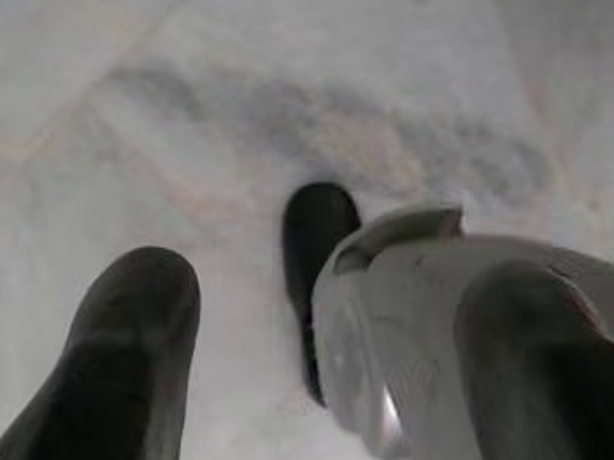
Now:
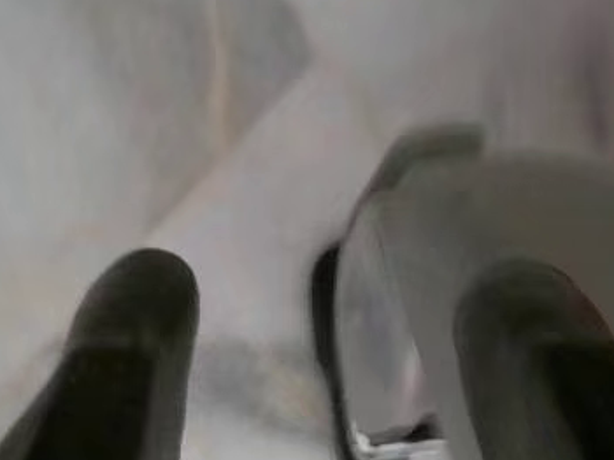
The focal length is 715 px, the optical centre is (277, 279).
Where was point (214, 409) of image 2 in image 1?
[264, 150]
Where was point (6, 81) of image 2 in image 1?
out of view
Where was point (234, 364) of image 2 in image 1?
[288, 105]
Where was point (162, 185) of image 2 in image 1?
out of view
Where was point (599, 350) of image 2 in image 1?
on the gripper
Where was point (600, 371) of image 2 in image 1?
on the gripper
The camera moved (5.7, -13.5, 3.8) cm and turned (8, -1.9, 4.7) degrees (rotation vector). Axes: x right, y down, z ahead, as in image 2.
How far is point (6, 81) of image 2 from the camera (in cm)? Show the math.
Same point in image 1: out of view, so can't triangulate
Depth by eye: about 59.6 cm
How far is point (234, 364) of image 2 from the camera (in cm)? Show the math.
Same point in image 1: (288, 105)
Lens distortion: small
Without the rotation = (288, 105) rotated by (-8, 1.9, -4.7) degrees = (301, 206)
Parallax in y = 206 - 364 = -158 px
Pixels from centre = 206 - 279 = -73 px
Depth = (focal length * move down - pixels from centre * move ahead) / parallax = (715 * (-13.5) - (-73) * 3.8) / (-158) = (-9652.5 - (-277.4)) / (-158) = -9375.1 / (-158) = 59.3 cm
